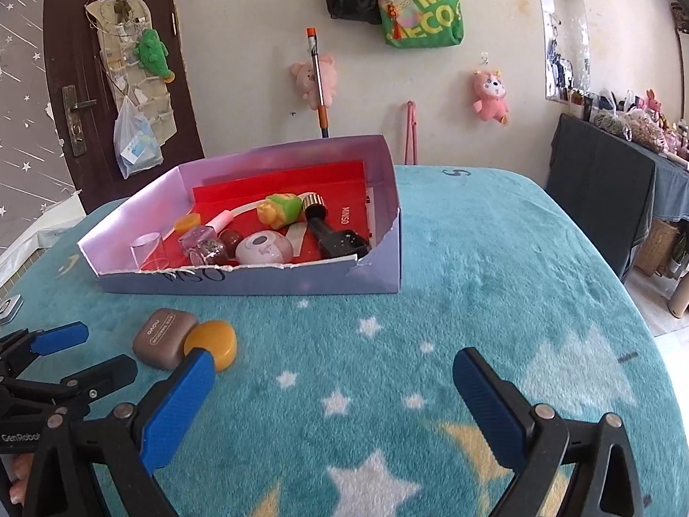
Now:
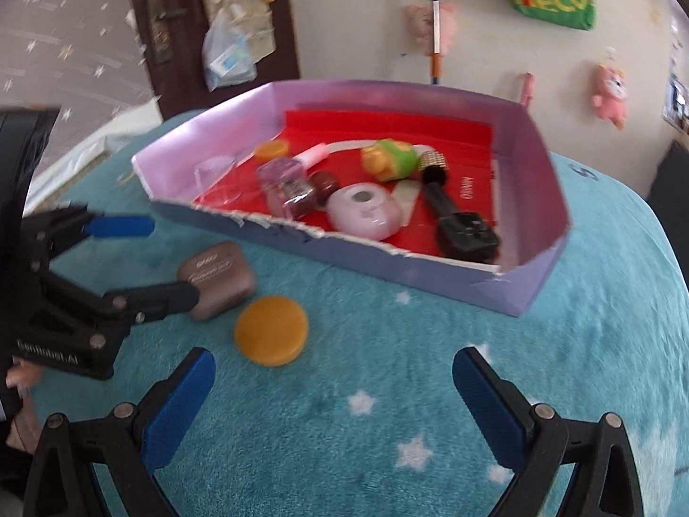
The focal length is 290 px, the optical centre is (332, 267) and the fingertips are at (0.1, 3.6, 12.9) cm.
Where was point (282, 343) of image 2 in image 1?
[219, 349]
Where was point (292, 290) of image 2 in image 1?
[221, 317]
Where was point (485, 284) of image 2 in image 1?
[355, 272]
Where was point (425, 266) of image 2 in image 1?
[310, 273]
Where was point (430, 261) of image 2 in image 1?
[309, 266]
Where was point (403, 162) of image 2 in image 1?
[289, 209]
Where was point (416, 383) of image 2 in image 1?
[324, 355]
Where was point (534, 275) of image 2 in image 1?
[387, 254]
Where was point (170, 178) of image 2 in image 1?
[111, 256]
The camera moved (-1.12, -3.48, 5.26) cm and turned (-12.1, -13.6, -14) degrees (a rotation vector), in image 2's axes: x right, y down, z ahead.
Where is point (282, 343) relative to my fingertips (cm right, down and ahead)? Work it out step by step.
Same point in image 1: (219, 349)
Lens distortion: small
Corrected for the turn = (219, 349) rotated by (12.1, 13.6, 14) degrees = (287, 264)
Shift in y = 264 − 343 = -79 px
Pixels from centre = 264 − 267 = -3 px
Depth = (focal length × move down − pixels from centre × move ahead) ÷ shift = (290 × (-3.48) − (-3) × 5.26) ÷ (-79) = (-1009.2 − (-15.78)) ÷ (-79) = -993.42 ÷ (-79) = 12.6 cm
Right of the camera ≈ -2.3 cm
Down from the camera ≈ 3.4 cm
Offset = (right, down, depth) − fingertips = (-2.3, 3.4, 12.6) − (0.1, 3.6, 12.9) = (-2.4, -0.2, -0.3) cm
Between the fingers? maybe
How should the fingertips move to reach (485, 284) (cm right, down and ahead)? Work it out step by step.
Same point in image 1: (355, 272)
Lens distortion: noticeable, but triangulation still works here
Corrected for the turn = (355, 272) rotated by (12.1, 13.6, 14) degrees = (433, 224)
Shift in y = 224 − 284 = -60 px
Pixels from centre = 224 − 267 = -43 px
Depth = (focal length × move down − pixels from centre × move ahead) ÷ shift = (290 × (-3.48) − (-43) × 5.26) ÷ (-60) = (-1009.2 − (-226.18)) ÷ (-60) = -783.02 ÷ (-60) = 13.1 cm
Right of the camera ≈ 7.7 cm
Down from the camera ≈ 0.9 cm
Offset = (right, down, depth) − fingertips = (7.7, 0.9, 13.1) − (0.1, 3.6, 12.9) = (7.6, -2.7, 0.2) cm
Between the fingers? no
